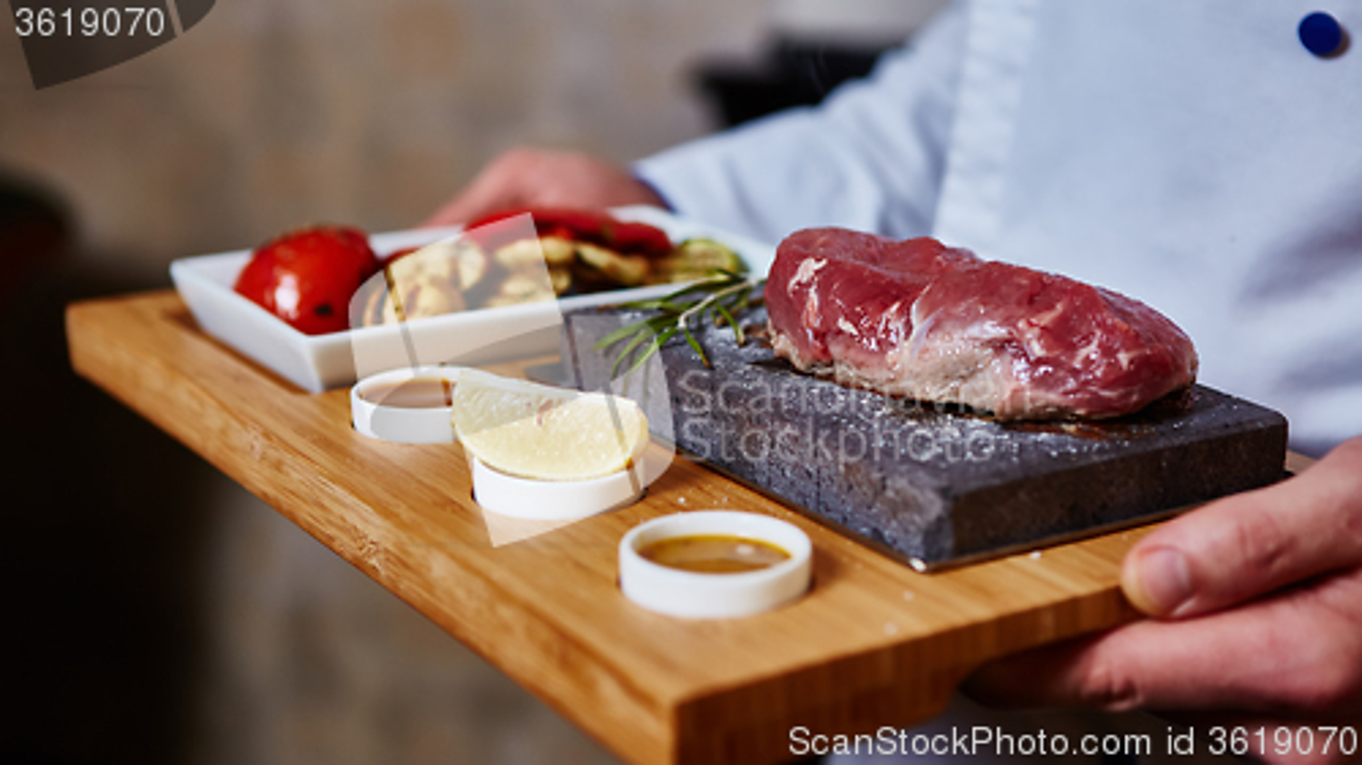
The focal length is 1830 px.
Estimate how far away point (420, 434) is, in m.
0.604
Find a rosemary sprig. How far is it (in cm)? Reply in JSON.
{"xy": [682, 317], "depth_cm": 63.2}
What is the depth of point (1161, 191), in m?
0.696
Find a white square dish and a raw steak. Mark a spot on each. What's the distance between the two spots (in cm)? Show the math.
White square dish: pixel (423, 333), depth ~ 66.8 cm
Raw steak: pixel (968, 328), depth ~ 56.2 cm
Difference in the image plane ~ 18.2 cm
Depth difference = 66.8 - 56.2 = 10.6 cm
Total distance = sqrt(difference in the image plane**2 + depth difference**2) = sqrt(18.2**2 + 10.6**2) = 21.1 cm
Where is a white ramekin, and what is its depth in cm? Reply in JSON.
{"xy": [715, 586], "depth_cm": 47.7}
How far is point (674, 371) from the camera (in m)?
0.602
